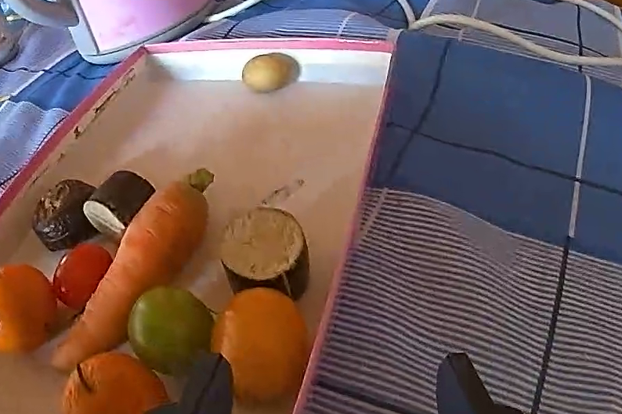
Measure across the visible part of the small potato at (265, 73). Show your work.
Physical size ~ 3.7 cm
Opposite edges: (243, 79), (298, 65)
Size in pixels = sqrt((298 - 243)**2 + (79 - 65)**2) = 57 px
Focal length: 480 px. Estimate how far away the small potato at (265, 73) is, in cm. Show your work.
Depth = focal length * physical size / size in pixels = 480 * 3.7 / 57 = 31.2 cm
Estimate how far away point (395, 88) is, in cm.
29.6
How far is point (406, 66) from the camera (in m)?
0.30
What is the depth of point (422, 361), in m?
0.17
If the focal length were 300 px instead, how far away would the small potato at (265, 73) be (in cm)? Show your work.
Depth = focal length * physical size / size in pixels = 300 * 3.7 / 57 = 19.5 cm
